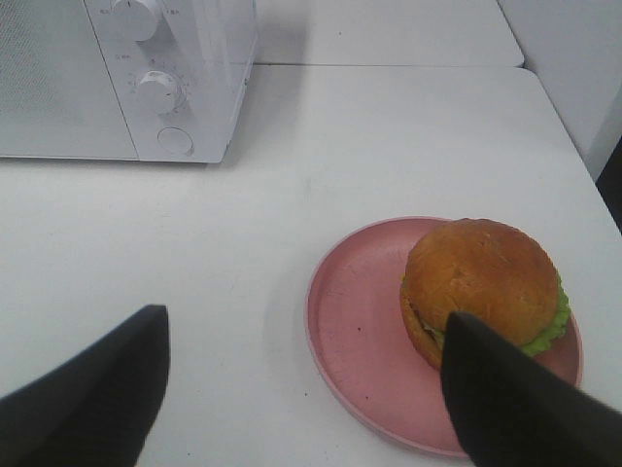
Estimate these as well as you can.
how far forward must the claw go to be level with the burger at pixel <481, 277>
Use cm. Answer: 17.4 cm
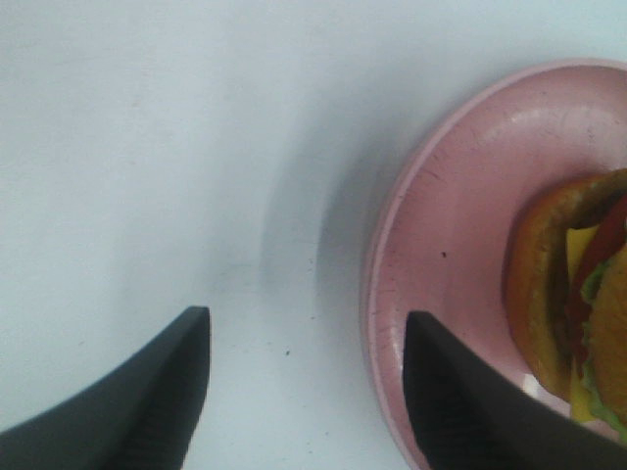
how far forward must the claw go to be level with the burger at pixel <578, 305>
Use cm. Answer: 5.1 cm
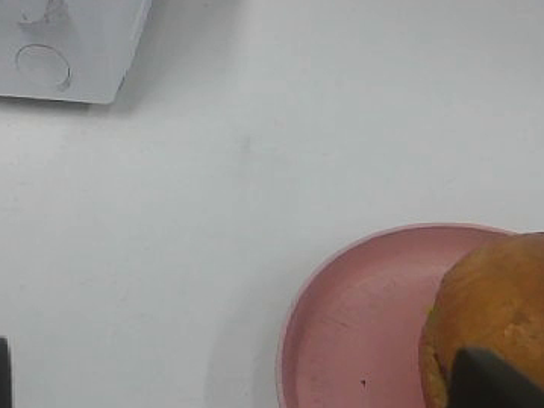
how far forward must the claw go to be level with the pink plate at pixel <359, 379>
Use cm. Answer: 23.1 cm
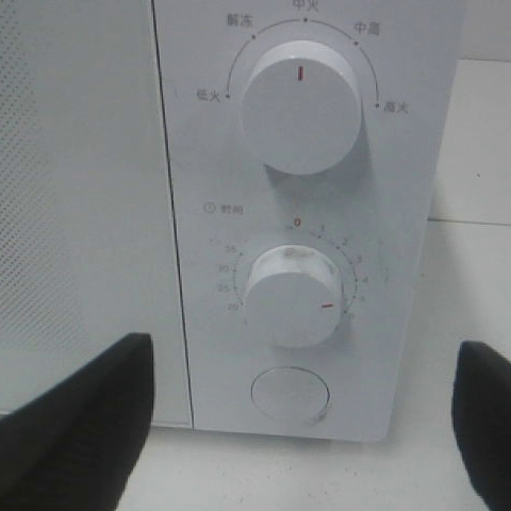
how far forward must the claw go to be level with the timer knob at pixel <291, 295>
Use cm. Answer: 7.1 cm
